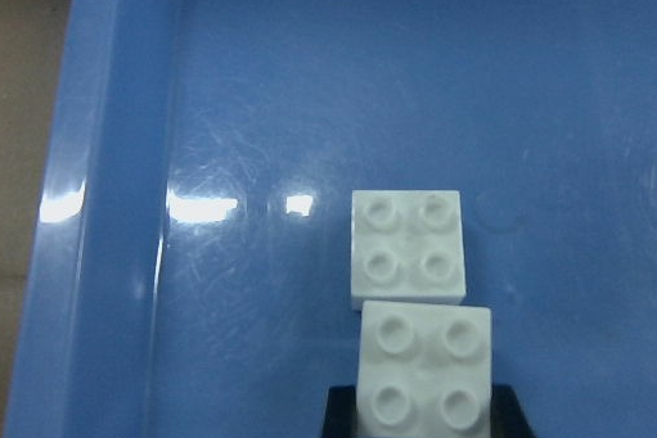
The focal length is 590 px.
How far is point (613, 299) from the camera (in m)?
0.184
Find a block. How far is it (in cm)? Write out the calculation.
Location: (422, 391)
Edge pixels: (359, 368), (490, 376)
Span in pixels = sqrt((490 - 359)**2 + (376 - 368)**2) = 131 px
Physical span ~ 3.2 cm
Depth = focal length * physical span / span in pixels = 590 * 3.2 / 131 = 14.4 cm
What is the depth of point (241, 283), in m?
0.183
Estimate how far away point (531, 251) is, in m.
0.189
